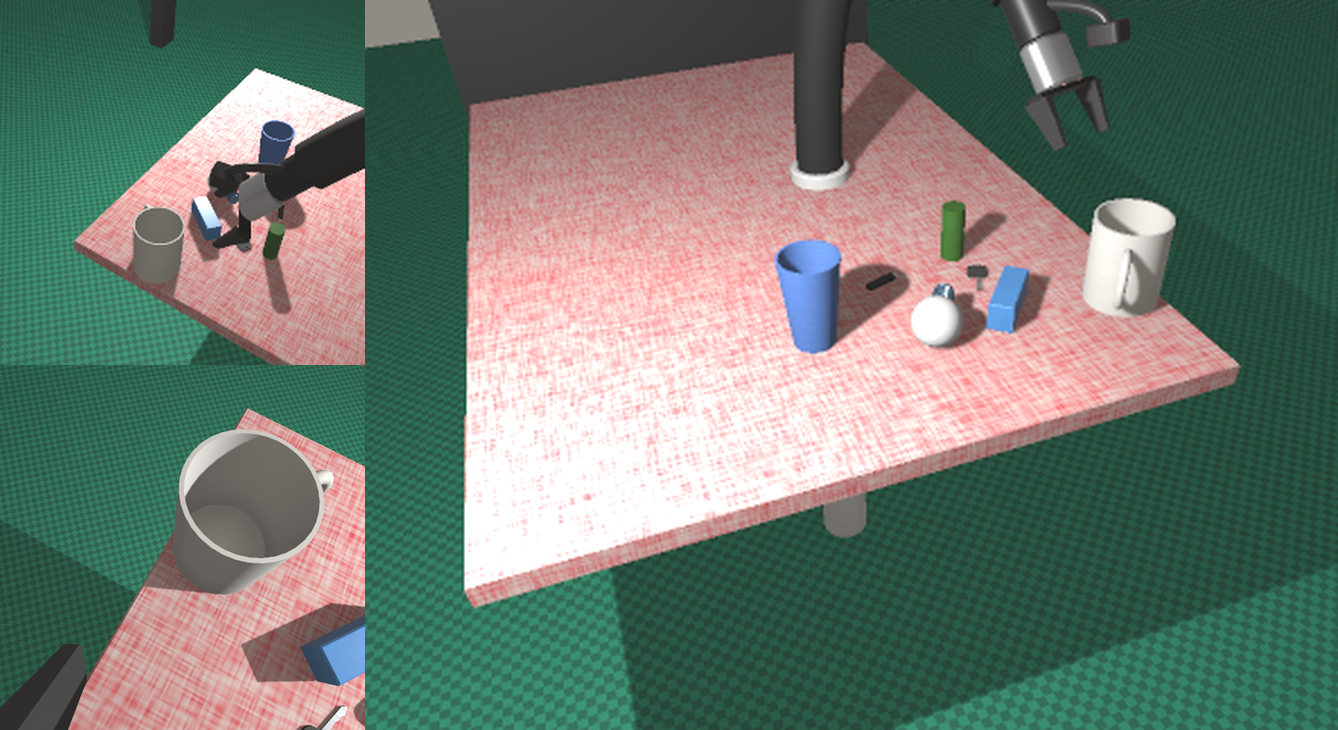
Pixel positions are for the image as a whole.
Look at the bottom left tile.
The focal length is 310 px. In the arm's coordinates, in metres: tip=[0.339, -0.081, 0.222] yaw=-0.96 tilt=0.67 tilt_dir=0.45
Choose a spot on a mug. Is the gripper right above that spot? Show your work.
Mug: pixel (244, 509)
Going straight down, the gripper lands at: (189, 651)
Error right in the picture ≈ 0.051 m
Error up in the picture ≈ 0.125 m
Picture right, in the arm's axes = (cos(yaw), sin(yaw)) = (cos(-0.96), sin(-0.96)) = (0.574, -0.819)
Picture up, in the arm's axes = (-sin(yaw), cos(yaw)) = (0.819, 0.574)
Move = error right · picture right + error up · picture up = 0.051 · (0.574, -0.819) + 0.125 · (0.819, 0.574) = (0.132, 0.030) m
New position = tip + move = (0.339, -0.081) + (0.132, 0.030) = (0.471, -0.051) m
Distance to move = √(0.132² + 0.030²) = 0.135 m
Lined up (within 0.02 m)? 0.135 ≥ 0.02, so no
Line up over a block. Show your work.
Block: pixel (361, 644)
Going straight down, the gripper lands at: (189, 651)
Error right in the picture ≈ 0.128 m
Error up in the picture ≈ 0.003 m
Picture right, in the arm's axes = (cos(yaw), sin(yaw)) = (cos(-0.96), sin(-0.96)) = (0.574, -0.819)
Picture up, in the arm's axes = (-sin(yaw), cos(yaw)) = (0.819, 0.574)
Move = error right · picture right + error up · picture up = 0.128 · (0.574, -0.819) + 0.003 · (0.819, 0.574) = (0.076, -0.103) m
New position = tip + move = (0.339, -0.081) + (0.076, -0.103) = (0.415, -0.184) m
Distance to move = √(0.076² + (-0.103)²) = 0.128 m
Lined up before moving (within 0.02 m)? 0.128 ≥ 0.02, so no
